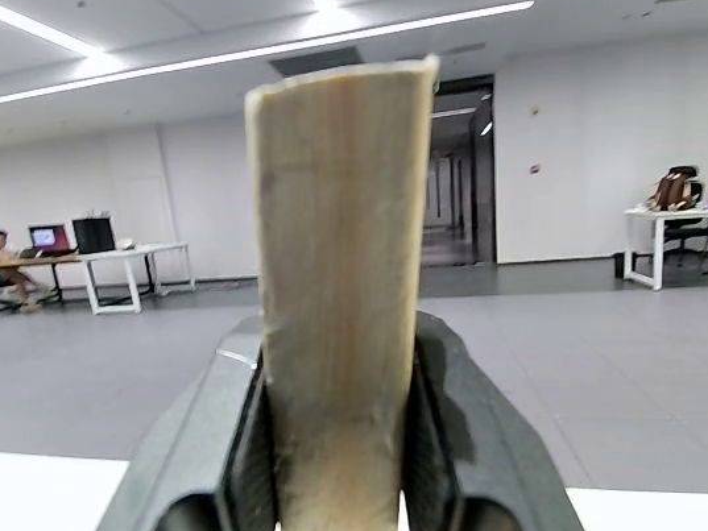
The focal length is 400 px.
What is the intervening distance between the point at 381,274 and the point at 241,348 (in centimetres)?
2.9

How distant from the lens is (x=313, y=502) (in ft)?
0.228

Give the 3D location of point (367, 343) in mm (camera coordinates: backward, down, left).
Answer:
(-61, 12, -2)

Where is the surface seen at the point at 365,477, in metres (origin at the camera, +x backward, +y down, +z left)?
(-0.068, 0.037, -0.002)

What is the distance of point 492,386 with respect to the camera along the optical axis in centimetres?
6.4

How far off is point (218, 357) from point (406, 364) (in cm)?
3.2

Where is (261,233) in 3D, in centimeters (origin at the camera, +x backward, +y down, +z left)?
(-5.9, -0.5, 1.4)

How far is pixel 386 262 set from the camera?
0.059 meters

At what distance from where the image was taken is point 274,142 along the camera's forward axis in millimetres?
55

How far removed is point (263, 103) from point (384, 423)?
5.2 cm

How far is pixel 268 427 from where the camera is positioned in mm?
66

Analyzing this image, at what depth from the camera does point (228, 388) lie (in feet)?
0.202

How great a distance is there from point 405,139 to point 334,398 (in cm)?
4.1

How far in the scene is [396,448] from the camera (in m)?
0.068

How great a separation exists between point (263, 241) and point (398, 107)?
0.027 m

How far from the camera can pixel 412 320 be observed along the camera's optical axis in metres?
0.064

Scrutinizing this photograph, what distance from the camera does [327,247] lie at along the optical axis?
0.189 feet
